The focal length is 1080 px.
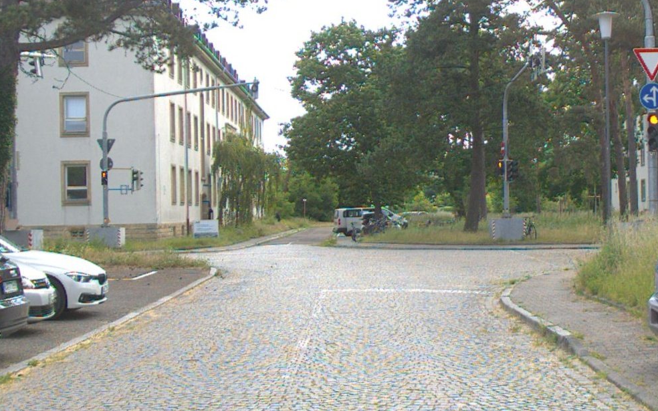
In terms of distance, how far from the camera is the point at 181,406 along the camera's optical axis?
9.03m

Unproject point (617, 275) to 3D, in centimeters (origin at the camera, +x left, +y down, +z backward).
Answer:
(-440, 102, -1623)

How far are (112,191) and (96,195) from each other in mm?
828

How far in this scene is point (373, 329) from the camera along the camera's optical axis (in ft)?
47.6

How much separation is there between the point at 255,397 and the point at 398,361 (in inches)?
92.2

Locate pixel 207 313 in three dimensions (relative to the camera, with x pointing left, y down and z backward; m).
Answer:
(1.96, 1.67, -17.71)

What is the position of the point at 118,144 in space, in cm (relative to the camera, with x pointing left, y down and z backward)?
(1105, -311, -5812)

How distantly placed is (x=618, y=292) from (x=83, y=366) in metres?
7.90

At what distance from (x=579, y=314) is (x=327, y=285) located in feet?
30.4

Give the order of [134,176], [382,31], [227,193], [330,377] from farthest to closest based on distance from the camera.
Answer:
1. [227,193]
2. [134,176]
3. [382,31]
4. [330,377]

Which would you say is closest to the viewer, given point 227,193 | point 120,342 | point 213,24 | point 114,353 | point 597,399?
point 597,399

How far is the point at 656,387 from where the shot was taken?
30.8 feet

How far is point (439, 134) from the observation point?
49840 millimetres

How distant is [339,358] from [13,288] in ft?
12.4

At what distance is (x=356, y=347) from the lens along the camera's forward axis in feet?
41.3

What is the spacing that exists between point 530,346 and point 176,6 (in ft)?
60.6

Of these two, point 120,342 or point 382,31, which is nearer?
point 120,342

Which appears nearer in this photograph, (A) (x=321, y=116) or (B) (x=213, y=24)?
(B) (x=213, y=24)

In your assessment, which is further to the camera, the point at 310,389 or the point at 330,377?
the point at 330,377

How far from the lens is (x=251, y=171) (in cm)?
7750

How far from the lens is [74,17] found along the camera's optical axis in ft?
96.8

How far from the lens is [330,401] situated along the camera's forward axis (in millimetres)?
8952

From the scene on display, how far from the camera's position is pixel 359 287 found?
873 inches
